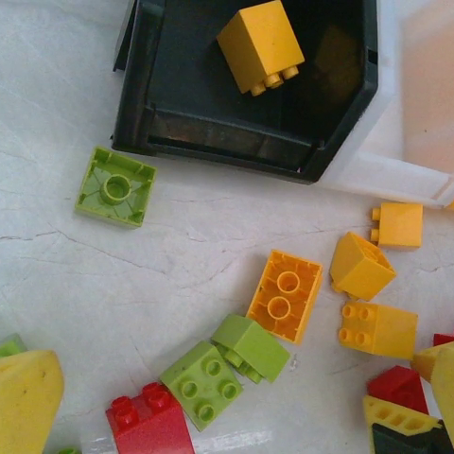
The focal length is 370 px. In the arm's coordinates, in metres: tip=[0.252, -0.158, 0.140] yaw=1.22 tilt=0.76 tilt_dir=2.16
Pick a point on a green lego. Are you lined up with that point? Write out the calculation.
Green lego: pixel (201, 380)
Going straight down, the gripper lands at: (133, 322)
Gap right in the picture ~ 0.032 m
Gap up in the picture ~ -0.030 m
Picture right, in the arm's axes = (cos(yaw), sin(yaw)) = (cos(1.22), sin(1.22)) = (0.344, 0.939)
Picture up, in the arm's axes = (-sin(yaw), cos(yaw)) = (-0.939, 0.344)
Move = gap right * picture right + gap up * picture up = 0.032 * (0.344, 0.939) + (-0.030) * (-0.939, 0.344) = (0.039, 0.020) m
Goal = tip + move = (0.252, -0.158) + (0.039, 0.020) = (0.291, -0.138) m
Length of the move = sqrt(0.039**2 + 0.020**2) = 0.044 m
Lined up (within 0.02 m)? 0.044 >= 0.02, so no
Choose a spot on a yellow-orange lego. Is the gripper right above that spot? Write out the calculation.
Yellow-orange lego: pixel (283, 302)
Going straight down, the gripper lands at: (133, 322)
Gap right in the picture ~ 0.080 m
Gap up in the picture ~ 0.009 m
Picture right, in the arm's axes = (cos(yaw), sin(yaw)) = (cos(1.22), sin(1.22)) = (0.344, 0.939)
Picture up, in the arm's axes = (-sin(yaw), cos(yaw)) = (-0.939, 0.344)
Move = gap right * picture right + gap up * picture up = 0.080 * (0.344, 0.939) + 0.009 * (-0.939, 0.344) = (0.019, 0.078) m
Goal = tip + move = (0.252, -0.158) + (0.019, 0.078) = (0.271, -0.080) m
Length of the move = sqrt(0.019**2 + 0.078**2) = 0.080 m
Lined up (within 0.02 m)? 0.080 >= 0.02, so no
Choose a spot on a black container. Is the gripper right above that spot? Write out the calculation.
Black container: pixel (277, 120)
Going straight down, the gripper lands at: (133, 322)
Gap right in the picture ~ 0.090 m
Gap up in the picture ~ 0.128 m
Picture right, in the arm's axes = (cos(yaw), sin(yaw)) = (cos(1.22), sin(1.22)) = (0.344, 0.939)
Picture up, in the arm's axes = (-sin(yaw), cos(yaw)) = (-0.939, 0.344)
Move = gap right * picture right + gap up * picture up = 0.090 * (0.344, 0.939) + 0.128 * (-0.939, 0.344) = (-0.089, 0.129) m
Goal = tip + move = (0.252, -0.158) + (-0.089, 0.129) = (0.163, -0.029) m
Length of the move = sqrt((-0.089)**2 + 0.129**2) = 0.157 m
Lined up (within 0.02 m)? 0.157 >= 0.02, so no
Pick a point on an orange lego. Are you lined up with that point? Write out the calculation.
Orange lego: pixel (375, 328)
Going straight down, the gripper lands at: (133, 322)
Gap right in the picture ~ 0.145 m
Gap up in the picture ~ -0.010 m
Picture right, in the arm's axes = (cos(yaw), sin(yaw)) = (cos(1.22), sin(1.22)) = (0.344, 0.939)
Picture up, in the arm's axes = (-sin(yaw), cos(yaw)) = (-0.939, 0.344)
Move = gap right * picture right + gap up * picture up = 0.145 * (0.344, 0.939) + (-0.010) * (-0.939, 0.344) = (0.059, 0.133) m
Goal = tip + move = (0.252, -0.158) + (0.059, 0.133) = (0.311, -0.025) m
Length of the move = sqrt(0.059**2 + 0.133**2) = 0.145 m
Lined up (within 0.02 m)? 0.145 >= 0.02, so no
